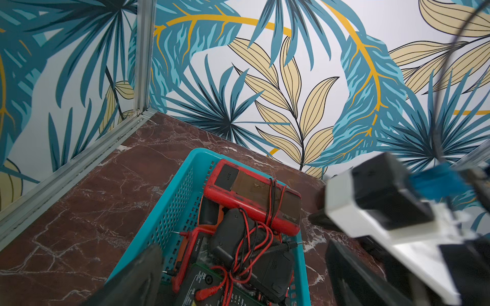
How far is the fingertip position from the red multimeter at (x=235, y=187)?
Measured at the fingertips, my distance to the red multimeter at (x=235, y=187) is 22.7 cm.

